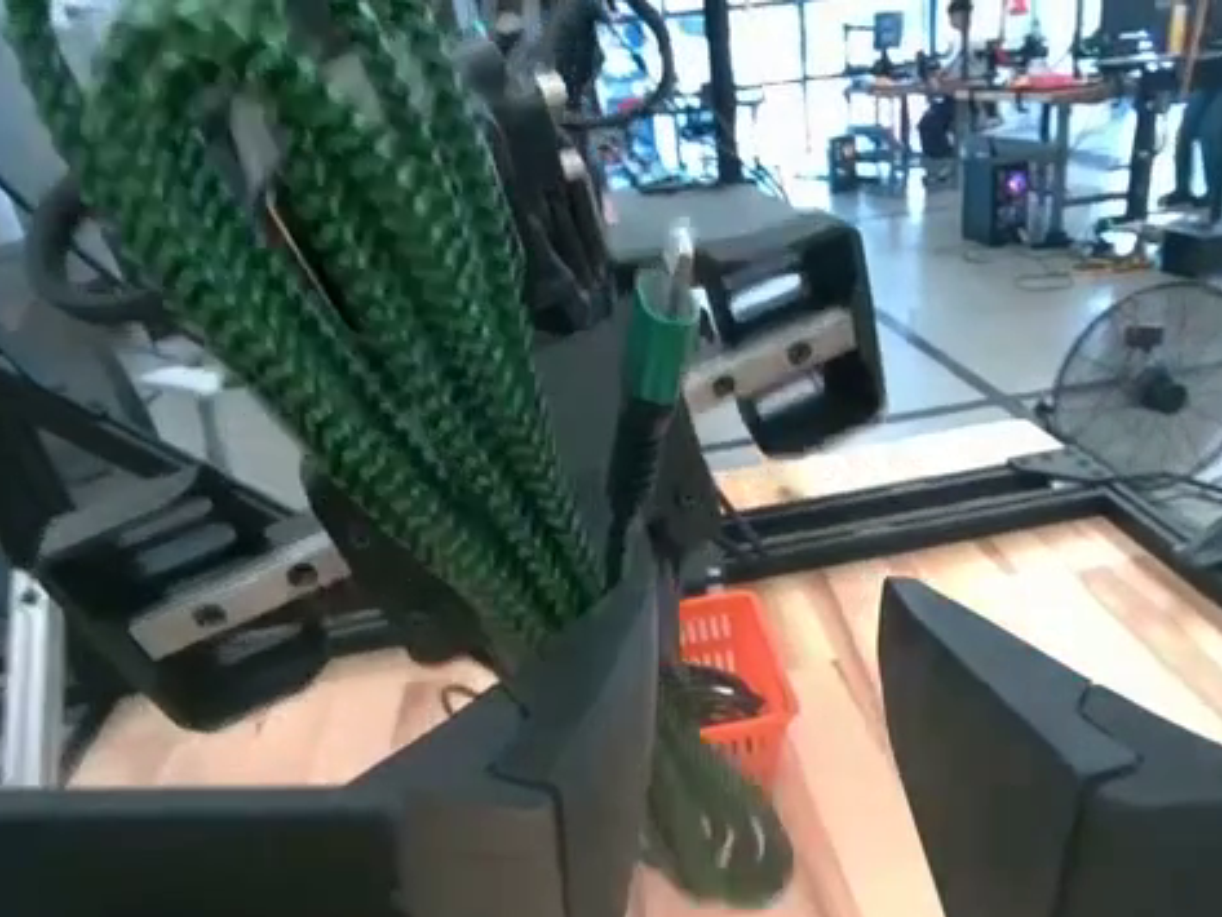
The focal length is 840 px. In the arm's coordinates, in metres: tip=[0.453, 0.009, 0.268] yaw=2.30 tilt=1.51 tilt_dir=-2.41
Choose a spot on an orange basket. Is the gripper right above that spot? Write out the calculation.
Orange basket: pixel (719, 618)
Where the gripper would land: below the picture
Gap right in the picture ≈ -0.018 m
Gap up in the picture ≈ 0.334 m
Picture right, in the arm's axes = (cos(yaw), sin(yaw)) = (cos(2.30), sin(2.30)) = (-0.666, 0.746)
Picture up, in the arm's axes = (-sin(yaw), cos(yaw)) = (-0.746, -0.666)
Move = gap right × picture right + gap up × picture up = -0.018 × (-0.666, 0.746) + 0.334 × (-0.746, -0.666) = (-0.237, -0.236) m
Goal = tip + move = (0.453, 0.009) + (-0.237, -0.236) = (0.216, -0.227) m
Distance to move = √((-0.237)² + (-0.236)²) = 0.334 m
Lined up (within 0.02 m)? 0.334 ≥ 0.02, so no
